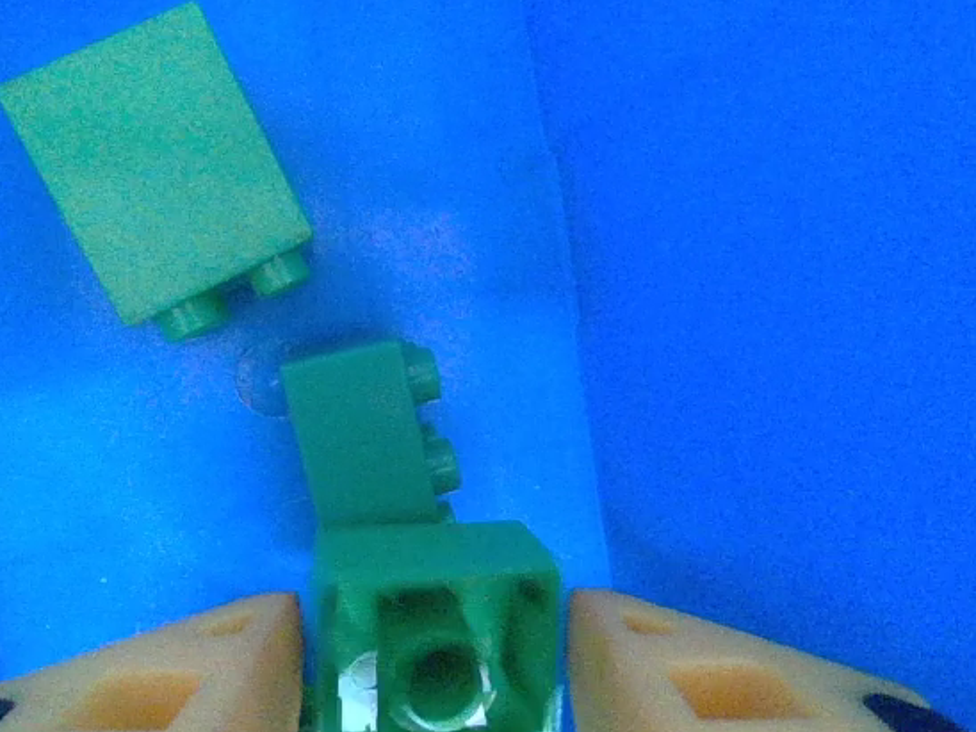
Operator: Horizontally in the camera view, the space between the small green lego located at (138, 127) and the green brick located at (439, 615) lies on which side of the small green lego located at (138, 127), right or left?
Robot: right
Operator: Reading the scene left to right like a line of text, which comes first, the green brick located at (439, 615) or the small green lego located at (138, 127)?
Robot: the small green lego
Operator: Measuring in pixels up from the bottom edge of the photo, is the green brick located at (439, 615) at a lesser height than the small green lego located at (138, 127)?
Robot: yes
